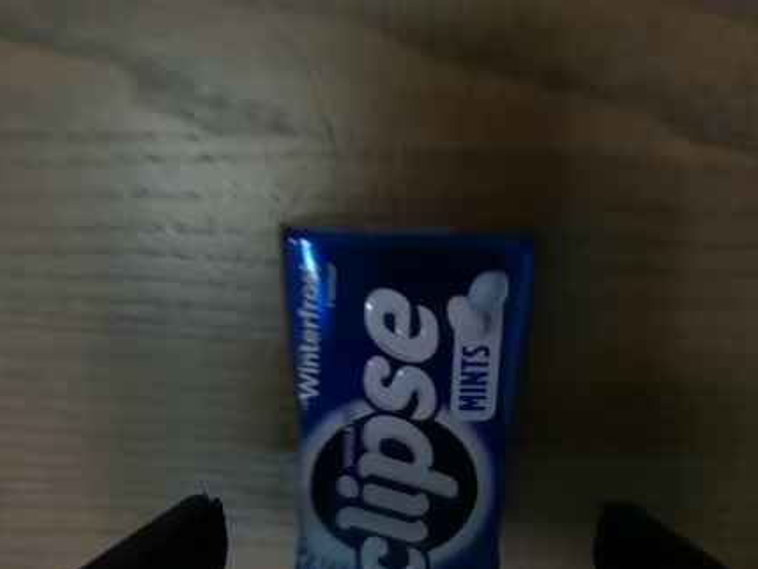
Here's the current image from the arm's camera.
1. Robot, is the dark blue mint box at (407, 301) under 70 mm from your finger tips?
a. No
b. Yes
b
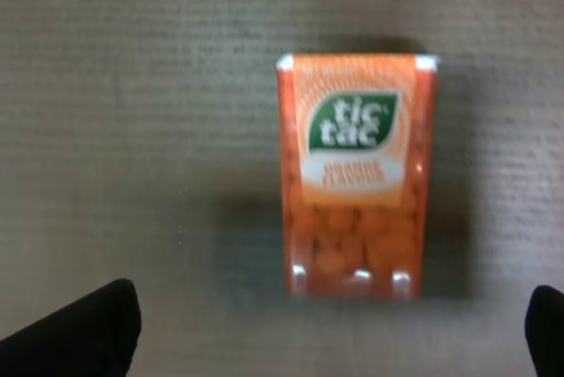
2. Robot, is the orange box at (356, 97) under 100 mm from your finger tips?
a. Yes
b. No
a
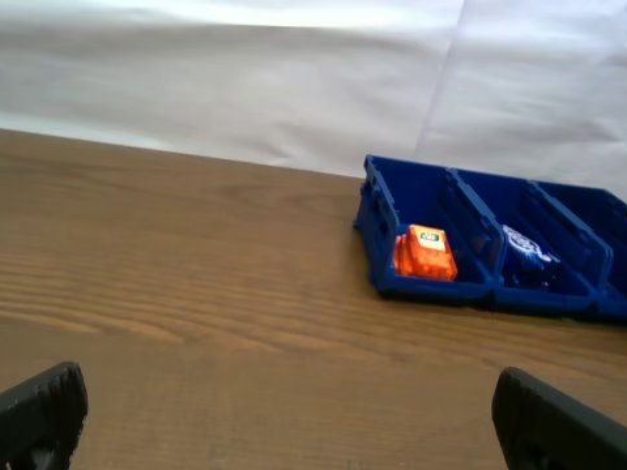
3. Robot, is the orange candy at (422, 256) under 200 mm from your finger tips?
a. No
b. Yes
a
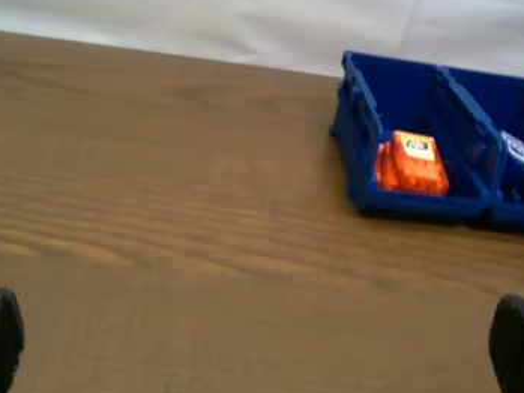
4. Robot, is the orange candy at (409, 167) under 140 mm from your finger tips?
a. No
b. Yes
a
